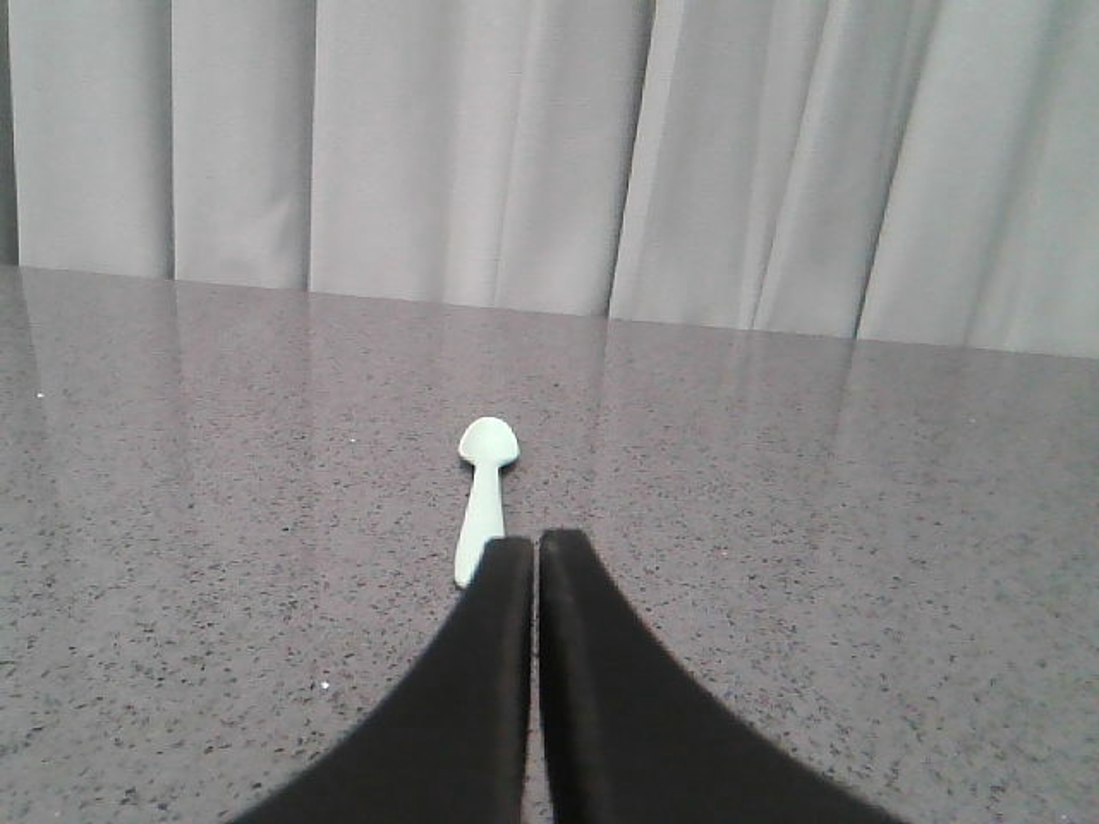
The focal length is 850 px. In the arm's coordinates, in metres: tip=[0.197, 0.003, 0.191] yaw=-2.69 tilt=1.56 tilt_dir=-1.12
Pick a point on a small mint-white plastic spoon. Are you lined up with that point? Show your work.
Small mint-white plastic spoon: pixel (483, 495)
Spot straight below the gripper: below the image
Offset right in the image ~ -0.001 m
Offset up in the image ~ 0.255 m
Image right, in the arm's axes = (cos(yaw), sin(yaw)) = (cos(-2.69), sin(-2.69)) = (-0.900, -0.436)
Image up, in the arm's axes = (-sin(yaw), cos(yaw)) = (0.436, -0.900)
Move = offset right * image right + offset up * image up = -0.001 * (-0.900, -0.436) + 0.255 * (0.436, -0.900) = (0.112, -0.229) m
Goal = tip + move = (0.197, 0.003) + (0.112, -0.229) = (0.309, -0.226) m
Distance to move = sqrt(0.112**2 + (-0.229)**2) = 0.255 m
Lined up (within 0.02 m)? 0.255 >= 0.02, so no
